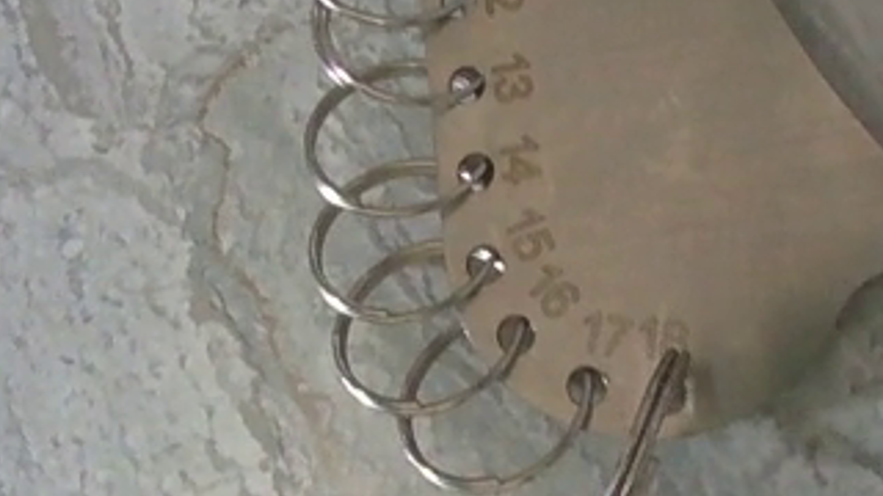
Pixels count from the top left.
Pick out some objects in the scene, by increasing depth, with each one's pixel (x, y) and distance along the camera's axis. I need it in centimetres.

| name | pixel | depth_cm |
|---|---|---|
| silver metal key ring | [426, 359] | 12.8 |
| silver metal key ring | [398, 406] | 12.8 |
| silver metal key ring | [354, 301] | 13.0 |
| silver metal key ring | [343, 197] | 13.2 |

